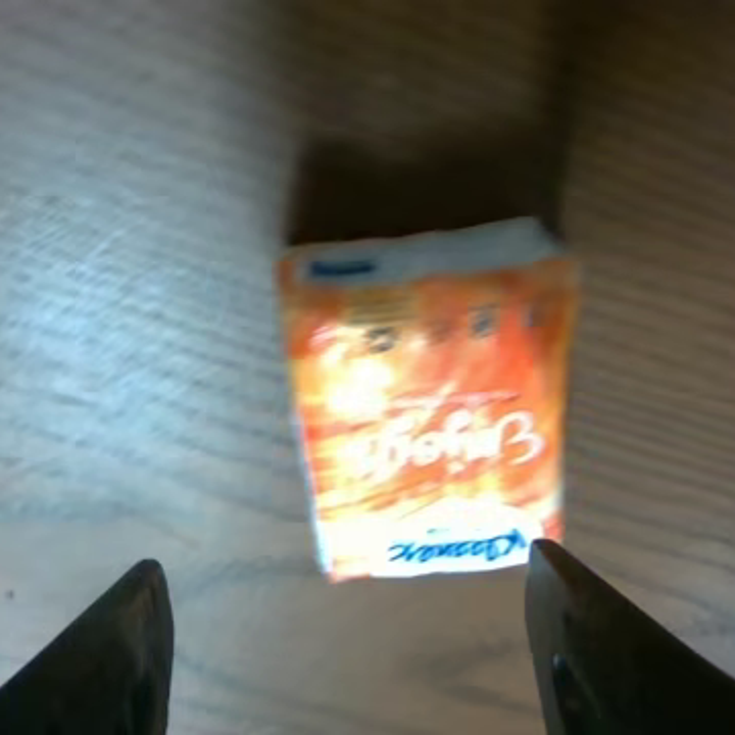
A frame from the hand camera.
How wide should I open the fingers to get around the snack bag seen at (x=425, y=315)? 5.5 cm
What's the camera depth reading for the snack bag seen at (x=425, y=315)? 13.0 cm
